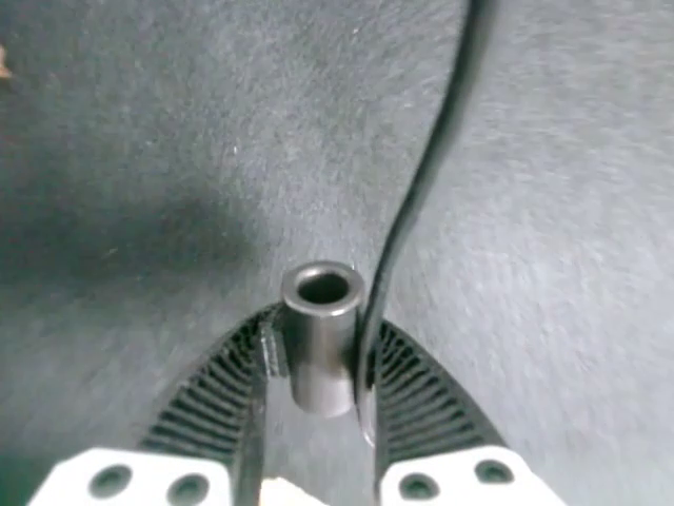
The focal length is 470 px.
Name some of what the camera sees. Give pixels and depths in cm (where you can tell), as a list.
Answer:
- black cable (421, 190)
- upright dark sleeve (321, 337): 10.9 cm

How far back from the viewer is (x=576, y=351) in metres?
0.188

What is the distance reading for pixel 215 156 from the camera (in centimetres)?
17.0

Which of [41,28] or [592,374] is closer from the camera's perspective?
[41,28]

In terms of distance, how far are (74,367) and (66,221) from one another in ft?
0.177

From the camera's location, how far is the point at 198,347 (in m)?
0.179

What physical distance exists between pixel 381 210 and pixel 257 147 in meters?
0.050

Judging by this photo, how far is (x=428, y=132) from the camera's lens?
17.3cm

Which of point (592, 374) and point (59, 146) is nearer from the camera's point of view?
point (59, 146)

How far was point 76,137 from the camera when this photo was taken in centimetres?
16.6

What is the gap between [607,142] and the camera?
0.177m

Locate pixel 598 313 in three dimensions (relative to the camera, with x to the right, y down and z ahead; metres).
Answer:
(0.098, 0.024, 0.186)

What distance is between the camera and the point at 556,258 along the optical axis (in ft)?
0.598

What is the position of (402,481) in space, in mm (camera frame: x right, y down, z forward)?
(8, 35, 74)

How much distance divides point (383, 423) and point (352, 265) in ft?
0.308

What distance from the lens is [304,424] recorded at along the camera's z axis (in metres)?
0.187

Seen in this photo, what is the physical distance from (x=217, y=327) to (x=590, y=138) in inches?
6.12
